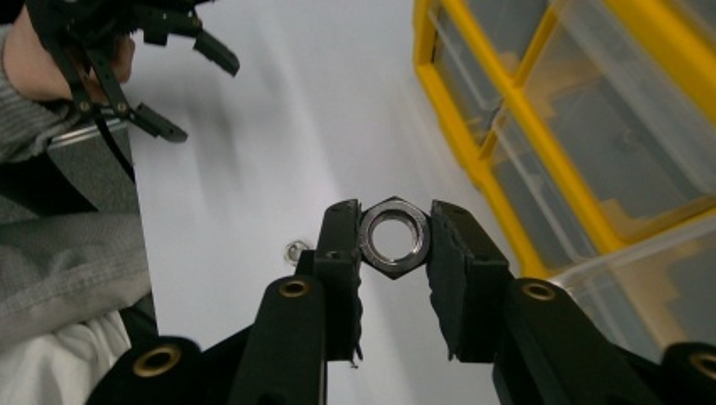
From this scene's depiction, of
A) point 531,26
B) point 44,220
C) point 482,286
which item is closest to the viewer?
point 482,286

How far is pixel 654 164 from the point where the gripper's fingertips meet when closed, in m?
0.136

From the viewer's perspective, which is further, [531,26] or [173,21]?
[173,21]

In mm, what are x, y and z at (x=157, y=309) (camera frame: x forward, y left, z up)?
(319, 174, -93)

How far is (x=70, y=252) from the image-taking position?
452 mm

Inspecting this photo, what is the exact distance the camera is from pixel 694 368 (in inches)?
2.11

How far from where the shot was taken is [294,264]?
324mm

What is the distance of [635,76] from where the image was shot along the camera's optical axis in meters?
0.151

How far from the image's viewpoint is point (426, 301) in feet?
1.005

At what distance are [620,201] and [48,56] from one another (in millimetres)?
388

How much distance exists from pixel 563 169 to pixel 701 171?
0.086 meters

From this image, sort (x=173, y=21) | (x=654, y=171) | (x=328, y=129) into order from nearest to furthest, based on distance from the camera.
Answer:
(x=654, y=171) < (x=173, y=21) < (x=328, y=129)

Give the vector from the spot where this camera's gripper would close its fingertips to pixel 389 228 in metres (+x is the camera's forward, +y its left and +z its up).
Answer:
(0.221, -0.020, -0.014)

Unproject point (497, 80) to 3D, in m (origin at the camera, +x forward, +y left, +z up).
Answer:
(0.255, -0.098, 0.086)

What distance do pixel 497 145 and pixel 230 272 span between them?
0.832 ft

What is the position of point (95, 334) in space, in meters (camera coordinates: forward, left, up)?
(0.384, 0.276, -0.139)

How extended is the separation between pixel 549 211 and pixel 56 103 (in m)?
0.433

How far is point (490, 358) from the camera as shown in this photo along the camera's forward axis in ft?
0.253

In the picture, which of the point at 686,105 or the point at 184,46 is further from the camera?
the point at 184,46

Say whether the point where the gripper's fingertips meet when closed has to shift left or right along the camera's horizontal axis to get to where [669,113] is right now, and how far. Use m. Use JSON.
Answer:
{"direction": "right", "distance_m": 0.115}

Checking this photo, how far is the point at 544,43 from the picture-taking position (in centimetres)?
20.5

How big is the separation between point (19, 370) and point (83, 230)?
0.192 metres

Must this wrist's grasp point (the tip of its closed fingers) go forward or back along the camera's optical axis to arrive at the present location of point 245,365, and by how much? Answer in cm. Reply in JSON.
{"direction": "back", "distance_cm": 6.1}

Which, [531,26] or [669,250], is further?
[531,26]

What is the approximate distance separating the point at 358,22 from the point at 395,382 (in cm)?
39.2

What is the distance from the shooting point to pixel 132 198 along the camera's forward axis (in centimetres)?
118.0

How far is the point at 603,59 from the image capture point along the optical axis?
6.26 inches
